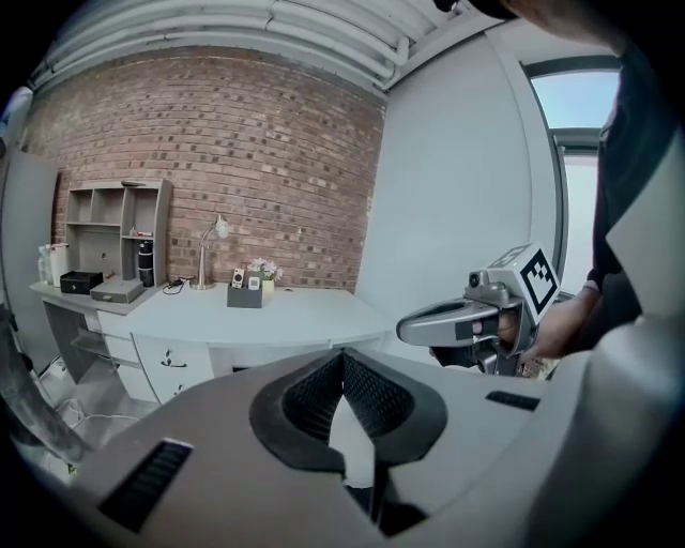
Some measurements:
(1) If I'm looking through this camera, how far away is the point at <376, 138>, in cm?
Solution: ~114.0 cm
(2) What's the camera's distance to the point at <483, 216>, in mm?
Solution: ~620 mm
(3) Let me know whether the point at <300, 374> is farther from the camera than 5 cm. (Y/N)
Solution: Y
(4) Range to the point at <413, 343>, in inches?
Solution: ~6.0 in
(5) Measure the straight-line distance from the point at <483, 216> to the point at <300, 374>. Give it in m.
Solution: ~0.961 m
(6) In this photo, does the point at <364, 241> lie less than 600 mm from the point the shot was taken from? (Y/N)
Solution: N
